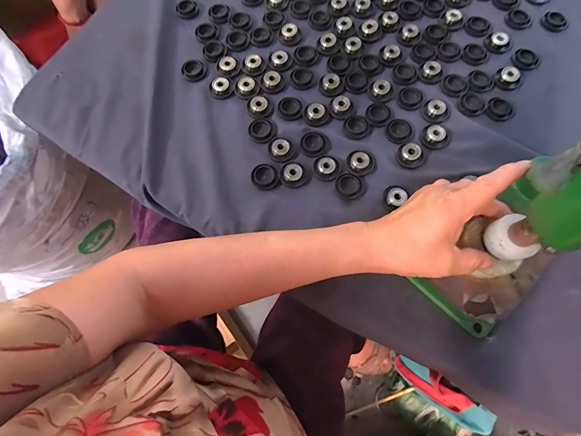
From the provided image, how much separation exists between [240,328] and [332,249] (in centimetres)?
58.8

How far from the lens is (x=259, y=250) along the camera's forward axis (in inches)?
11.22

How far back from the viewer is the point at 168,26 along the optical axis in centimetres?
45.7

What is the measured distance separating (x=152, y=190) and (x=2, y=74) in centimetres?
30.3

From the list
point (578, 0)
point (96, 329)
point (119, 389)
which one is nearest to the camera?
point (119, 389)

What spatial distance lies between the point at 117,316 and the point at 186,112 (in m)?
0.274

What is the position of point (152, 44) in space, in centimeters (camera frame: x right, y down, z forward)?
(-19.2, -24.2, 44.5)

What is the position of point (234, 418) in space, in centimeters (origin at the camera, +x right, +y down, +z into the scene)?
(-4.8, 17.1, 27.4)

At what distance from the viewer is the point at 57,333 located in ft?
0.661

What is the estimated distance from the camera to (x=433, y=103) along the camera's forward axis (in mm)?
400

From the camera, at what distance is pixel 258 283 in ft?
0.929

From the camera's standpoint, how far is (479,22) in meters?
0.448

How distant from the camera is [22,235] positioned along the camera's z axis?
18.51 inches

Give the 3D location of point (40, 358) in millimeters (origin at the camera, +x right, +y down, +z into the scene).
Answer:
(-148, 83, 190)

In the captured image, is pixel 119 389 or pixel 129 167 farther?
pixel 129 167

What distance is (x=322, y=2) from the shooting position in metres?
0.466

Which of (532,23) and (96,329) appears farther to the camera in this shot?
(532,23)

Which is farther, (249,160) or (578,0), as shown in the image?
(578,0)

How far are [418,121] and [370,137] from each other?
65 millimetres

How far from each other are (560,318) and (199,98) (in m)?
0.491

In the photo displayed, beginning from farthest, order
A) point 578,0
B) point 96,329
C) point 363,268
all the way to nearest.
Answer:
point 578,0 → point 363,268 → point 96,329

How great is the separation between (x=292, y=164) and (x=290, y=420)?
0.277m

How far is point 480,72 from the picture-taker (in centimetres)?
41.9
